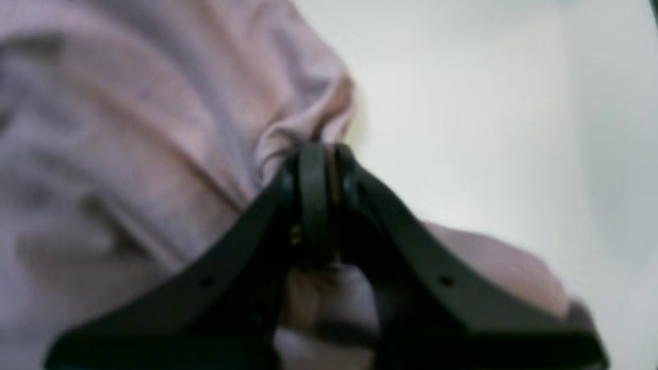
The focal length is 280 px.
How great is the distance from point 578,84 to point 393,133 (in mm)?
96

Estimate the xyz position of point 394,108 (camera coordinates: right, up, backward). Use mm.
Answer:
(27, 32, -118)

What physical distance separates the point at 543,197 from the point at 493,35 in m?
0.08

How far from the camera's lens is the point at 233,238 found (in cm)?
7.1

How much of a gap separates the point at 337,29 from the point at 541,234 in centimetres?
12.8

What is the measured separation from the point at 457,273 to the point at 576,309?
122mm

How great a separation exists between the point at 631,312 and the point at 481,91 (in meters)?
0.14

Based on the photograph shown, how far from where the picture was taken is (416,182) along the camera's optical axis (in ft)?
0.39

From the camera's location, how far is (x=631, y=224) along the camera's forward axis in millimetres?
137

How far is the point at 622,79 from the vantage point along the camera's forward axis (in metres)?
0.14

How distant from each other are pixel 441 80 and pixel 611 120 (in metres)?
0.09

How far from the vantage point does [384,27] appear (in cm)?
11.6

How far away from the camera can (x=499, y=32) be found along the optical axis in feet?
0.41

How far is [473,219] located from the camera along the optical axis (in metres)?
0.12

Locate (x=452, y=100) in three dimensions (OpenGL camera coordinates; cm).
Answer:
(5.3, 3.6, -12.1)

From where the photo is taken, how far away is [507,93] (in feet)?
0.41

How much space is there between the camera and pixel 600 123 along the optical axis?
13.4cm

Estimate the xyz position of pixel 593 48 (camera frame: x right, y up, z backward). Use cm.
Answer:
(12.7, 6.6, -13.3)
